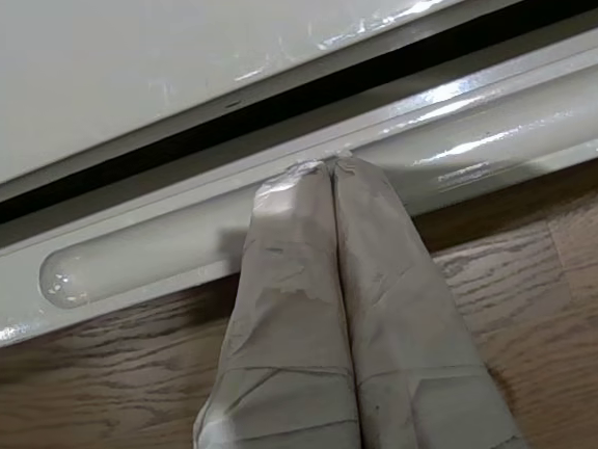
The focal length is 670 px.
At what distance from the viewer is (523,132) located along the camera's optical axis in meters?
0.266

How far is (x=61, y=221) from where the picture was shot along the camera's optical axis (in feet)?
0.941

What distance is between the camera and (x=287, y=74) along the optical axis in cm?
25.5

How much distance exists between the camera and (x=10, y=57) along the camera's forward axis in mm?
258

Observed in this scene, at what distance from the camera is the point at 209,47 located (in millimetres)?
248

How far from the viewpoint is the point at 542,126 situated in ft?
0.867

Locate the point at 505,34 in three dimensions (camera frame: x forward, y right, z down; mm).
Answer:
(264, 80, -74)

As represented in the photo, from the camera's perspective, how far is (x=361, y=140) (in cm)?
27.1

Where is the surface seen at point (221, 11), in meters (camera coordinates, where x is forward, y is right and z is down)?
(0.243, -0.028, -0.077)

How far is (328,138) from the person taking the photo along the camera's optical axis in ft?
0.905

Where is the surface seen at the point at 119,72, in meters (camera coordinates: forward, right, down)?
(0.251, -0.068, -0.057)

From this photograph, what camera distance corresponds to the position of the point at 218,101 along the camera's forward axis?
26.0 centimetres
